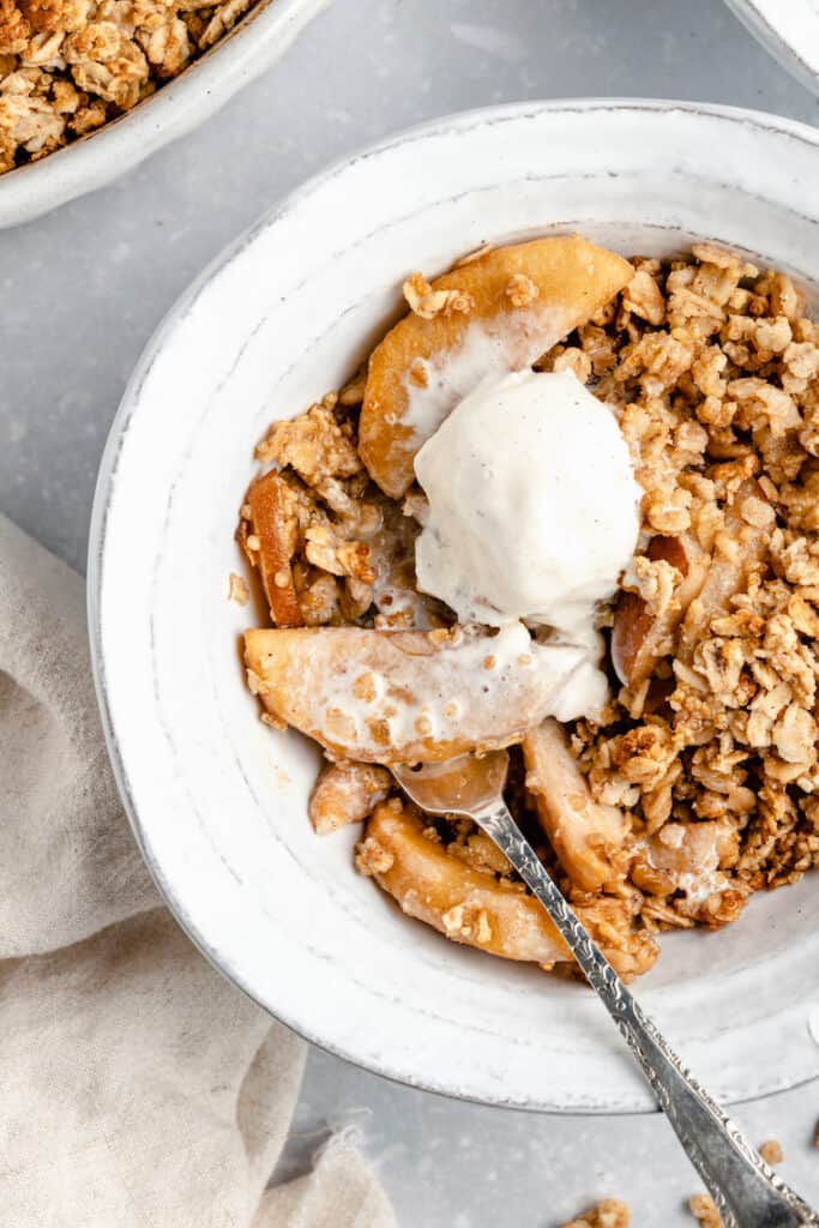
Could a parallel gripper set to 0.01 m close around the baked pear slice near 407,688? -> No
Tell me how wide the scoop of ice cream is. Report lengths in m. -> 0.050 m
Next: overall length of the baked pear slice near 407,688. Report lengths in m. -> 0.063 m
